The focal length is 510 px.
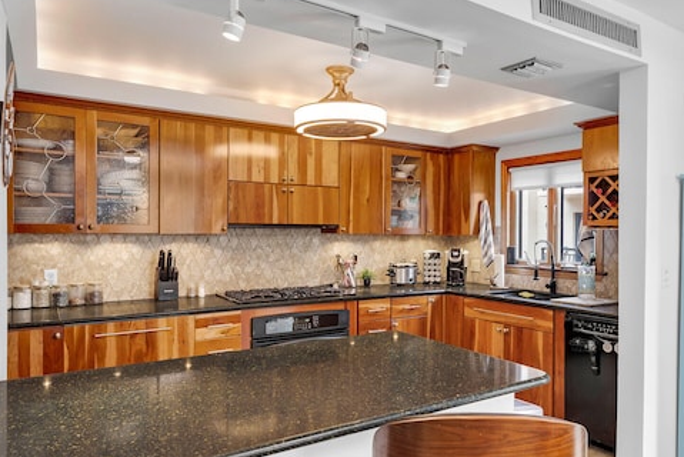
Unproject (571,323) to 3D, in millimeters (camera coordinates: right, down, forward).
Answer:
(1548, 640, 3361)

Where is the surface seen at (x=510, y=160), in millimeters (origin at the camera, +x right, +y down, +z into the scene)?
(1607, -644, 4810)

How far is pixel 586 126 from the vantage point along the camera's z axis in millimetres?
3676

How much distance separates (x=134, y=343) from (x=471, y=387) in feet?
7.58

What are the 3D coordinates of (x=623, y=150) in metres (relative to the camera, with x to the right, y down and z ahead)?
(1.44, -0.40, 2.55)

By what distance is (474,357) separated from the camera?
195cm

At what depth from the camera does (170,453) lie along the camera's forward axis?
1.12 metres

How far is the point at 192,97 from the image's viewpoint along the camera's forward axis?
3.64 m

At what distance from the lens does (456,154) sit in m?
4.93

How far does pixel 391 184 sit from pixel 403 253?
2.55 feet

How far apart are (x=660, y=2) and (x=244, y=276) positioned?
326 cm

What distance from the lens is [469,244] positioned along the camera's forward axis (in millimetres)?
5122

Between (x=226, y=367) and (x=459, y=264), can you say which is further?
(x=459, y=264)

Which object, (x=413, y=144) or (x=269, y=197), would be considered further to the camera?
(x=413, y=144)

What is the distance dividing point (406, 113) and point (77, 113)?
8.67 ft

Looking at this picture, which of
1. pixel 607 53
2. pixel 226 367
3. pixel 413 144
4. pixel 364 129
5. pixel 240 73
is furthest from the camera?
pixel 413 144

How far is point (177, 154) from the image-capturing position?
366 cm

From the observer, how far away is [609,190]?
3.53 metres

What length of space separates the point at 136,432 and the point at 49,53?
2853 millimetres

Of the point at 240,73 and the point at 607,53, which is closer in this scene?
the point at 607,53

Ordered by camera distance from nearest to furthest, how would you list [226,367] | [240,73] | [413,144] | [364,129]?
[226,367] → [364,129] → [240,73] → [413,144]

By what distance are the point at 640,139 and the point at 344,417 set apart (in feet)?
6.80

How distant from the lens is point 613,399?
3.14 m
